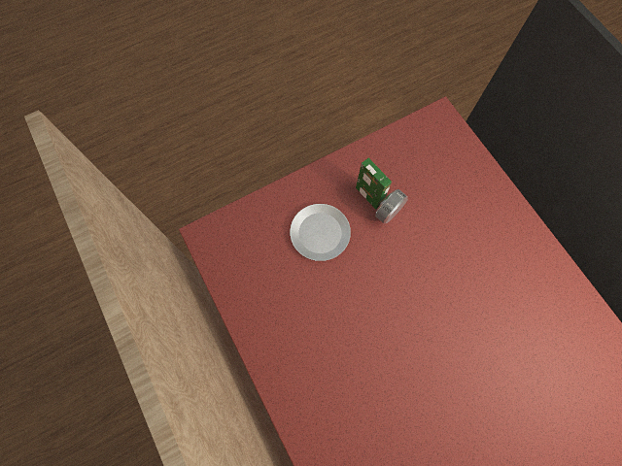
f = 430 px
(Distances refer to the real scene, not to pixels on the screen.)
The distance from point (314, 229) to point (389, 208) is 7.4 in.
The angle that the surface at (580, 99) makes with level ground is 90 deg.
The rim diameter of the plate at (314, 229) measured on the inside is 5.7 in.
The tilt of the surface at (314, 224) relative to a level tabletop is 0 deg.
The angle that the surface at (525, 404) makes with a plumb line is 90 deg.
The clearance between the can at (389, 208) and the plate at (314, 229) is 2.6 in.
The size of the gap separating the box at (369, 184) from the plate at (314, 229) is 2.9 in.
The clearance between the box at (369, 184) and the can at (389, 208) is 0.3 in.
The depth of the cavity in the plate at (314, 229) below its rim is 0.3 in.
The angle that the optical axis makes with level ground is 71 deg.
